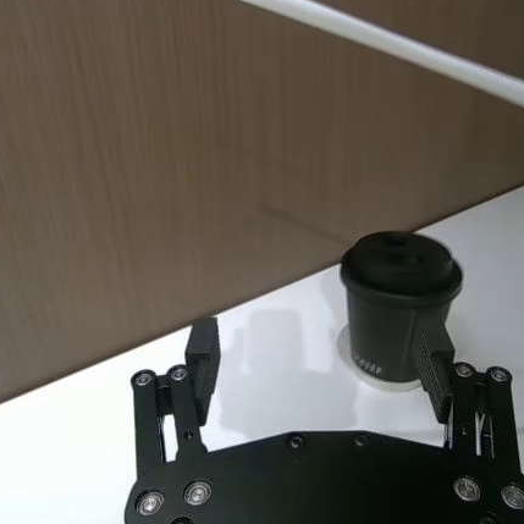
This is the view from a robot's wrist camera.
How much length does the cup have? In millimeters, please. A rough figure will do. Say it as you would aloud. One hundred nine millimetres
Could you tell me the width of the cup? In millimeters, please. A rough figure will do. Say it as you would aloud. Sixty-nine millimetres
